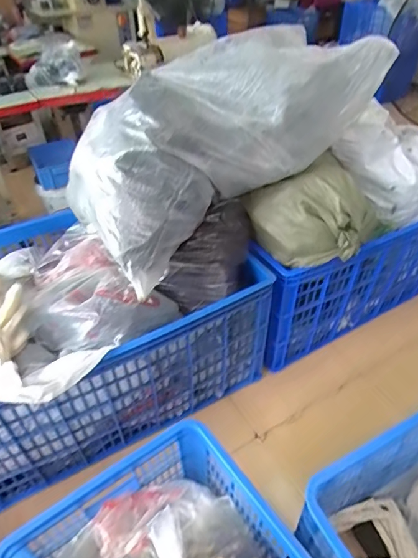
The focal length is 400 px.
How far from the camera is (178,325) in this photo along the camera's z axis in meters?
1.096

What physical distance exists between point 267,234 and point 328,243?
18.3 cm

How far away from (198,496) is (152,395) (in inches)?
18.69

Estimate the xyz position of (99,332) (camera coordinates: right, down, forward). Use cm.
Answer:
(-29.0, 14.2, 104.8)

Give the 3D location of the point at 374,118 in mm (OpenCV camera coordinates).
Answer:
(551, -532, 1318)

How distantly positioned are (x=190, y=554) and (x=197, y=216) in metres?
0.751

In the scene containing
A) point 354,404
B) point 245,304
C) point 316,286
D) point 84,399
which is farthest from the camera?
point 354,404

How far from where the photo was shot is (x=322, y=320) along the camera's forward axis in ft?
4.944

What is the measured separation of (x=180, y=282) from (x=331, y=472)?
2.120 feet

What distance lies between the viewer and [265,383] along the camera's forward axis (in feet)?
5.139

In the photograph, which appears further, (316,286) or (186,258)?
(316,286)

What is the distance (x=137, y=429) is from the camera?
1.333 meters

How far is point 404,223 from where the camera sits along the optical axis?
1.430 m

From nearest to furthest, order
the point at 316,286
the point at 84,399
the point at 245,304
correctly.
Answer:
the point at 84,399 → the point at 245,304 → the point at 316,286

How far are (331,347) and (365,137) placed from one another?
0.844m

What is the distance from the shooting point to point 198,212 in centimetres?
105.0

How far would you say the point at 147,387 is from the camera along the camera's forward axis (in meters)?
1.202

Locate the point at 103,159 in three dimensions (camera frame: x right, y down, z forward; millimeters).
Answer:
(-253, -285, 950)

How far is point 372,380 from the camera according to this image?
1520 millimetres

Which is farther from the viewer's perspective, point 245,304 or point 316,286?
point 316,286

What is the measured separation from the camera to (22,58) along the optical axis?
7.600 ft

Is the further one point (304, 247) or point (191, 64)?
point (304, 247)

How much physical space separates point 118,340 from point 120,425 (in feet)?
1.264
